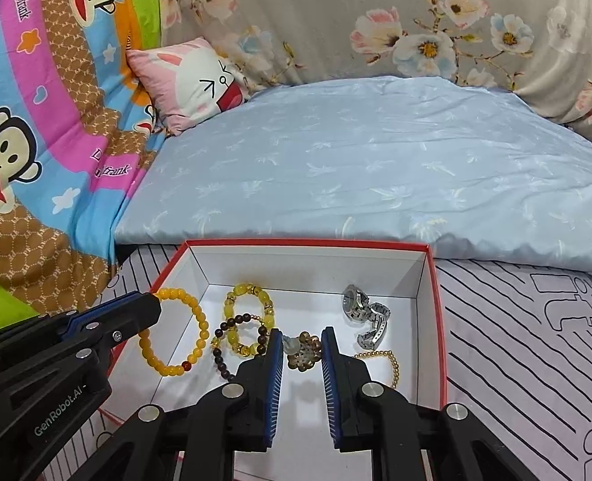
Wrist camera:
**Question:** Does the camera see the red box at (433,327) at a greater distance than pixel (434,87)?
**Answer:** nope

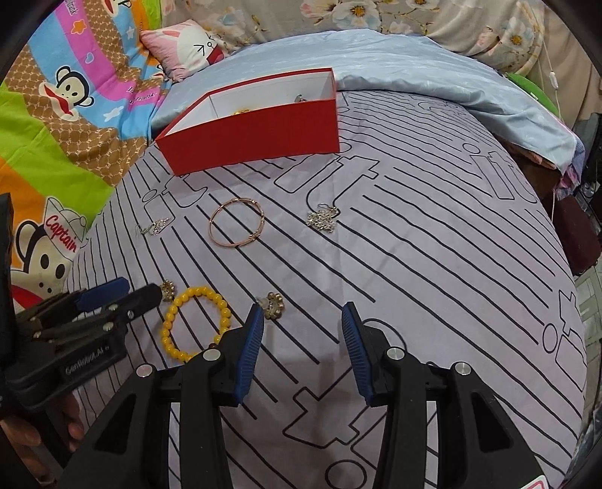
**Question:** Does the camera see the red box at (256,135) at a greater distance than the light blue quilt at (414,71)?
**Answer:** nope

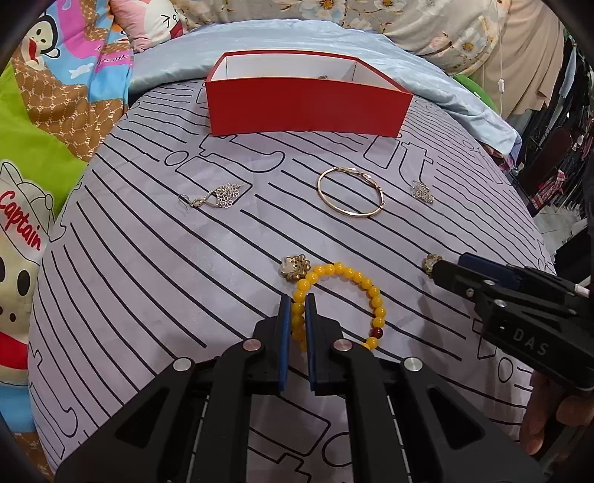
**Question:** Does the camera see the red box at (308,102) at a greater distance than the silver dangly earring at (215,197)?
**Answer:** yep

